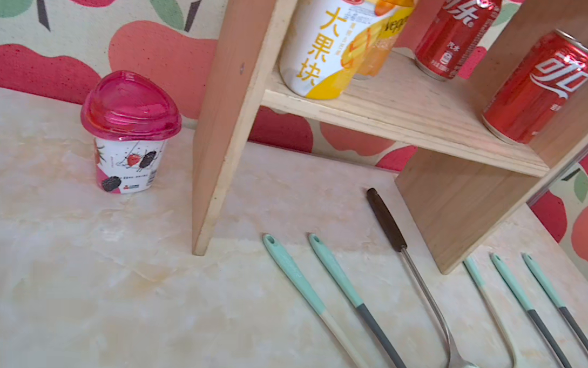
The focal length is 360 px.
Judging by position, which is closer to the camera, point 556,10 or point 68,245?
point 68,245

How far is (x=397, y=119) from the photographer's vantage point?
35.3cm

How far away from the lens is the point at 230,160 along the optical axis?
33.0 centimetres

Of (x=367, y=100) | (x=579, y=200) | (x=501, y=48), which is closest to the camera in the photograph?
(x=367, y=100)

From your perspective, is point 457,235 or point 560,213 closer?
point 457,235

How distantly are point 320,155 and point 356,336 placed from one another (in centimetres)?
35.6

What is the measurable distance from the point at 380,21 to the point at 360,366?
323 millimetres

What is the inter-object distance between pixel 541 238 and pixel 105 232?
83.8cm

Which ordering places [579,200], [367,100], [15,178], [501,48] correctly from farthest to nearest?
[579,200] → [501,48] → [15,178] → [367,100]

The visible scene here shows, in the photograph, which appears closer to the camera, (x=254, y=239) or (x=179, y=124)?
(x=179, y=124)

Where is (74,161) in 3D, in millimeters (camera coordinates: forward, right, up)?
(440, -264, 25)

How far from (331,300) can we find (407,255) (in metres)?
0.164

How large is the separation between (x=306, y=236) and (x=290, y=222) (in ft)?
0.097

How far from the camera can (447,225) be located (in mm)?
565

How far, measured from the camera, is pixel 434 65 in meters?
0.484

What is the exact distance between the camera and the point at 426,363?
0.439 meters

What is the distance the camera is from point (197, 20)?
0.499m

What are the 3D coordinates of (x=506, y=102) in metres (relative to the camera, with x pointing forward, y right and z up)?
(0.415, 0.246, 0.088)

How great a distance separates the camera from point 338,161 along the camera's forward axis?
66.8cm

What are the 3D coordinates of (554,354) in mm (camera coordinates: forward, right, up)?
(538, 391, -240)

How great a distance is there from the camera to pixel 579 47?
1.202ft

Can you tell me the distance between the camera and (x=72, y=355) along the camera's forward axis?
30.5 centimetres

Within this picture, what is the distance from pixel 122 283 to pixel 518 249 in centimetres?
69.9
